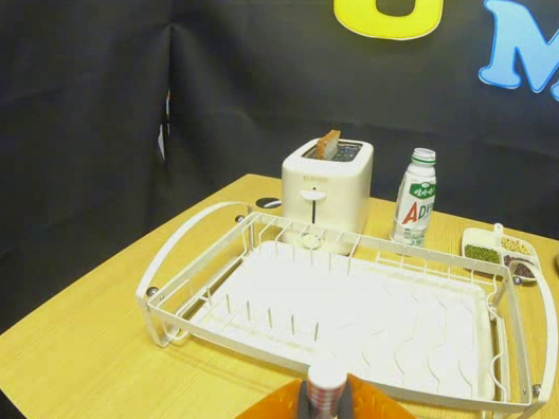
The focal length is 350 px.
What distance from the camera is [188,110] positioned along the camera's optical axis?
93.4 cm

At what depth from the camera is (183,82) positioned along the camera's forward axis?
0.902 meters

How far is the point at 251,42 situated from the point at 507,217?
2.852 ft

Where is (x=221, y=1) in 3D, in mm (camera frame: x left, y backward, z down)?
(186, -798, -673)

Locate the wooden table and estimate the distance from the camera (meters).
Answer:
(97,381), 0.288 meters

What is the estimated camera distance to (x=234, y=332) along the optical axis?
36.6cm

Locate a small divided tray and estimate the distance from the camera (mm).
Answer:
[501, 252], 510 mm

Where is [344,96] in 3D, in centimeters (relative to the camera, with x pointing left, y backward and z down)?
(-15.4, -82.5, -33.0)

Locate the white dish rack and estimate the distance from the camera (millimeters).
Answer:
(342, 317), 382 millimeters

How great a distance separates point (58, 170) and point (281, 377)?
74.1 centimetres

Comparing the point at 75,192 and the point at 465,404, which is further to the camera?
the point at 75,192

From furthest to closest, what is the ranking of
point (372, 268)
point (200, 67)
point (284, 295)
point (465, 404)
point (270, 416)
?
point (200, 67), point (372, 268), point (284, 295), point (465, 404), point (270, 416)

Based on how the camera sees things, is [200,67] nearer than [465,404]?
No

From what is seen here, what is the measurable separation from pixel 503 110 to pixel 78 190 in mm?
1075

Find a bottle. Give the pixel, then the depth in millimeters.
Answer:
(416, 196), 487 millimeters

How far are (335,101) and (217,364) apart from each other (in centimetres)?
74.4

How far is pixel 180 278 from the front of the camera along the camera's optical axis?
370mm

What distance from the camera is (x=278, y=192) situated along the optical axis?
2.650 feet

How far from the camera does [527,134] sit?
2.279 ft

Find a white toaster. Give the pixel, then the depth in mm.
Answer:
[327, 179], 466 mm

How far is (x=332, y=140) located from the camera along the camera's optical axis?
22.28 inches

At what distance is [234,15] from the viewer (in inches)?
31.82

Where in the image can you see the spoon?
[327,381]
